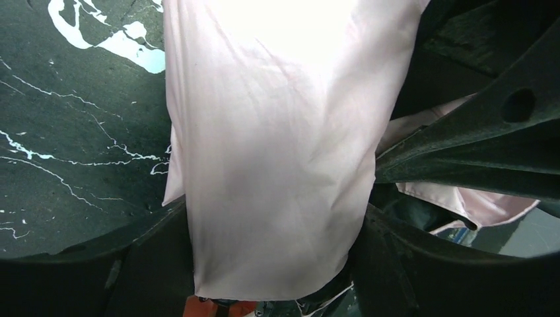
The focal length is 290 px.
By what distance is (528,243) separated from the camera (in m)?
0.26

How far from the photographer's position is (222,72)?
8.9 cm

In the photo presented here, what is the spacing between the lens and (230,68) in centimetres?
8.9

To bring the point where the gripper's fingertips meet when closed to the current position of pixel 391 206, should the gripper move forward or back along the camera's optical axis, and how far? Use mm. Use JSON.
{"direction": "forward", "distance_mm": 31}

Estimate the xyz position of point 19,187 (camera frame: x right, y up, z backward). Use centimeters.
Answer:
(-11.4, -1.2, -12.5)

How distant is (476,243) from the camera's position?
23.1 centimetres

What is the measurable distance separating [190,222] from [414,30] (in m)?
0.11

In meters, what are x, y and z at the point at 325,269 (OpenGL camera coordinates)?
(0.019, -0.041, -0.108)

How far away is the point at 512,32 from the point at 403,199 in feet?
0.36

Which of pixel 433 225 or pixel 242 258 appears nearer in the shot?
pixel 242 258

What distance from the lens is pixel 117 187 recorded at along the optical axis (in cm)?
13.8

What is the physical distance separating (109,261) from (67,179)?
8.8 centimetres

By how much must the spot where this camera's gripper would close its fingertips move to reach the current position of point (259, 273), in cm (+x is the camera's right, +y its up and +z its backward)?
(-0.3, -2.4, 4.3)

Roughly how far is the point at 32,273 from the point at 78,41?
10.7 cm

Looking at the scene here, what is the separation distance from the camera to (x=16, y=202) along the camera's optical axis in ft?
0.41

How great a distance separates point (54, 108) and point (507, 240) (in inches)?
13.12

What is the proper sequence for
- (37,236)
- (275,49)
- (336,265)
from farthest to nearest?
(37,236) → (336,265) → (275,49)

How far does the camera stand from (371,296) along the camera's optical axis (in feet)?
0.33

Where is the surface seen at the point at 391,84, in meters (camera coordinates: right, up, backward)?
(0.043, 0.028, -0.104)

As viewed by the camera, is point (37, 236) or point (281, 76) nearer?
point (281, 76)

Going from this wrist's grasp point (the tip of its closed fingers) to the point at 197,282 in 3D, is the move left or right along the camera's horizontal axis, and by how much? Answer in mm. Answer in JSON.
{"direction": "left", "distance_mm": 28}

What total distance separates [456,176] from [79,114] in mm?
167

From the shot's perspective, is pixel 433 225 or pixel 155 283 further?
pixel 433 225

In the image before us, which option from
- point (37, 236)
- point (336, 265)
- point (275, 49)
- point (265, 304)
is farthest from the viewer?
point (265, 304)

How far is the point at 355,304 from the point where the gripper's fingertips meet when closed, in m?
0.13

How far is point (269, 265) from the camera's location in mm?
106

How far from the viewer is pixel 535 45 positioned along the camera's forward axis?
0.220ft
